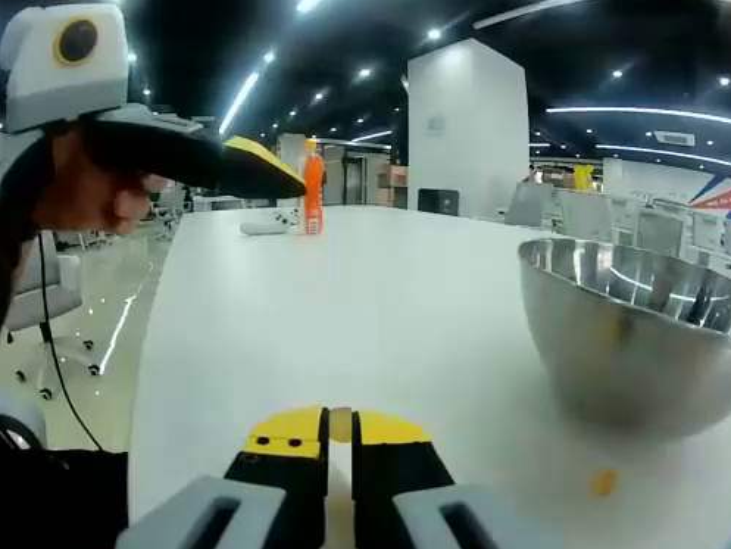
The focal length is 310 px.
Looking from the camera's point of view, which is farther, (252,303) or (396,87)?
(396,87)

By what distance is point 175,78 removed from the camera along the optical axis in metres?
3.298

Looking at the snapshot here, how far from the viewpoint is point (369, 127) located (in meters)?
5.556

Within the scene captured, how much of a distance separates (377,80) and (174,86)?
3.227 meters

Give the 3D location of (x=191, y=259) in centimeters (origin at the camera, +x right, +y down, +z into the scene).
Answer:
(-30.3, -2.3, 48.2)

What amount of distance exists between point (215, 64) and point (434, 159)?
3223 mm

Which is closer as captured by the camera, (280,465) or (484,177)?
(280,465)

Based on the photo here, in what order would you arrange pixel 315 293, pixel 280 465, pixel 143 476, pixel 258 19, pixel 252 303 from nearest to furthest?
pixel 280 465, pixel 143 476, pixel 252 303, pixel 315 293, pixel 258 19

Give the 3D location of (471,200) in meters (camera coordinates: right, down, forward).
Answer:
(1.045, -0.707, 2.858)

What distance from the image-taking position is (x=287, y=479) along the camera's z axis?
61mm

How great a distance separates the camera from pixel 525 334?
25.5 centimetres

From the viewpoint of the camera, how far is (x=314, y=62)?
3434 mm

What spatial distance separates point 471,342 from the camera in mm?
246

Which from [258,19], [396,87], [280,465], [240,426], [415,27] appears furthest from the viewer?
[396,87]

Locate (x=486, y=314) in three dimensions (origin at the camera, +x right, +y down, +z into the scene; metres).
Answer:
(0.125, 0.042, 0.302)

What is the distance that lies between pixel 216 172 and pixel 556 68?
4523mm

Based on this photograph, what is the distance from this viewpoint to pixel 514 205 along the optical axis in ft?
7.759

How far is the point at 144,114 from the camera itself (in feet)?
0.425

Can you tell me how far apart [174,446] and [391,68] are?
14.914 feet

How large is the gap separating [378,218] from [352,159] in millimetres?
5069

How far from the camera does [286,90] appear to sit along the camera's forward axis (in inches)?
170.40

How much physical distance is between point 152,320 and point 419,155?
11.381ft

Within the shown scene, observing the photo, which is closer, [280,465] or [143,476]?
[280,465]
